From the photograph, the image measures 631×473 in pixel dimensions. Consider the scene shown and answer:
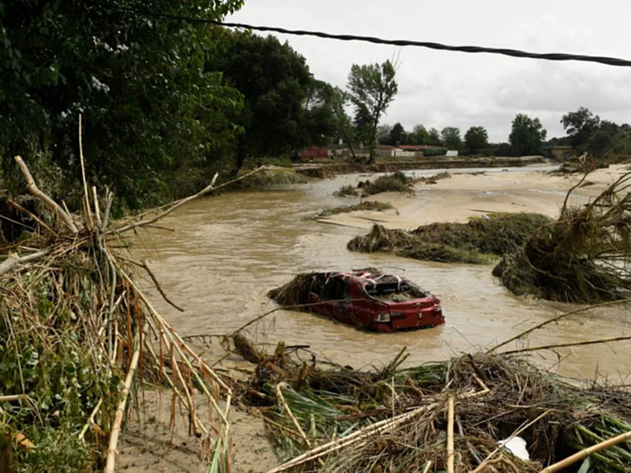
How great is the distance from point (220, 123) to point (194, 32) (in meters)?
3.43

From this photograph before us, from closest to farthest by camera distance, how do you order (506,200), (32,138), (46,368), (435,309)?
(46,368), (32,138), (435,309), (506,200)

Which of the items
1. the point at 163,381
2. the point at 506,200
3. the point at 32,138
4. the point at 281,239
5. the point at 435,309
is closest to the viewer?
the point at 163,381

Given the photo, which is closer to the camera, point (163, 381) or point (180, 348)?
point (180, 348)

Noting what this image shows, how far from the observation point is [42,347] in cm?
444

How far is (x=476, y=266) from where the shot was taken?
2106 centimetres

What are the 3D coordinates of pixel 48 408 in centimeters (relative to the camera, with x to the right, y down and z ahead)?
(-187, 121, 442)

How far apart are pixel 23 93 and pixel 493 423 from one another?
6.65 metres

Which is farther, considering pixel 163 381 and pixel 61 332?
pixel 163 381

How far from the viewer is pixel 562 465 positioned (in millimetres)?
4104

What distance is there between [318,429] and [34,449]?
8.46ft

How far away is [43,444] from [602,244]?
13.5m

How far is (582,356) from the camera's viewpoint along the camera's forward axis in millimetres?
11580

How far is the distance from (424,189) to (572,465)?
43.1 meters

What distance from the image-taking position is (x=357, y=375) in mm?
7396

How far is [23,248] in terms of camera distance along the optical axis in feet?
17.4

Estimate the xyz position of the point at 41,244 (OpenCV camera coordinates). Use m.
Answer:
(-2.36, 0.07, 5.41)

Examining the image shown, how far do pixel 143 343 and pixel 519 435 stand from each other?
3.28m

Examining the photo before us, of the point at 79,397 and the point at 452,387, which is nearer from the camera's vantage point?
the point at 79,397

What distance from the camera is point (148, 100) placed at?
1023 cm

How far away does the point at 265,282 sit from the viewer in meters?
18.1

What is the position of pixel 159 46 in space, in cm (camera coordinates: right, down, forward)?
(-238, -290, 962)

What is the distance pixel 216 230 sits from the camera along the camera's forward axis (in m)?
28.8
